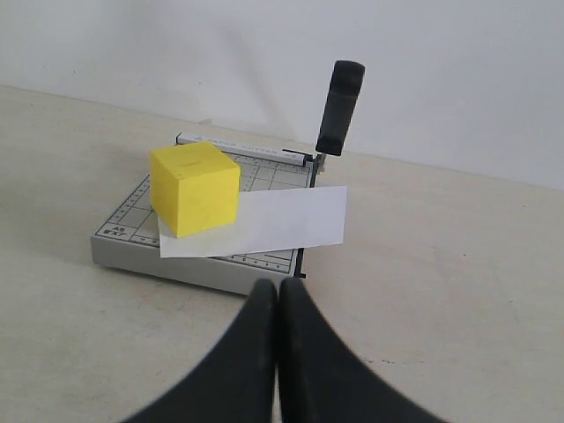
Input: Tell me how far into the scene the cube sits, measured from the camera. [inches] Number only.
Output: 14.3
Input: How far away from the viewer does the paper sit in inches? Number only.
Output: 17.0
Input: Using depth, how far is the paper at (300, 218) from the cube at (195, 178) in inches? Number only.
Output: 4.8
